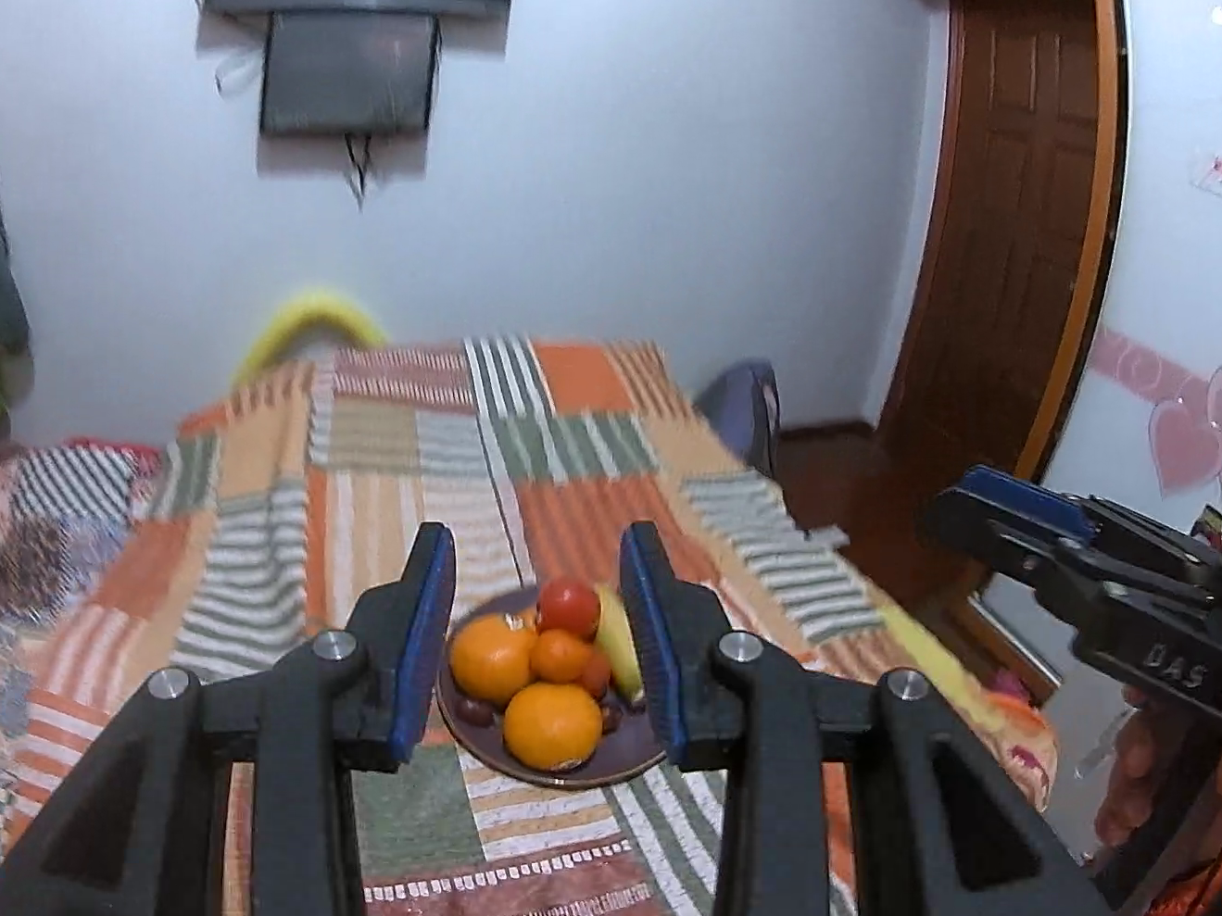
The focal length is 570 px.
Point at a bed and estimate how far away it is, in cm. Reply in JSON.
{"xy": [373, 483], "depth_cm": 56.3}
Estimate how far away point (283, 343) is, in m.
1.327
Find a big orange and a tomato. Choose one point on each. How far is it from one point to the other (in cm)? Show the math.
Big orange: pixel (551, 725), depth ≈ 31.1 cm
Tomato: pixel (570, 608), depth ≈ 38.8 cm
Gap in the image plane ≈ 5.4 cm
Depth gap = 38.8 - 31.1 = 7.7 cm
Total distance = sqrt(gap in the image plane^2 + depth gap^2) = sqrt(5.4^2 + 7.7^2) = 9.4 cm
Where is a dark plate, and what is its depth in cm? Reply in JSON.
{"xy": [637, 756], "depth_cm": 32.1}
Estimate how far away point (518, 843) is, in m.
0.262
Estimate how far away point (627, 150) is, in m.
1.427
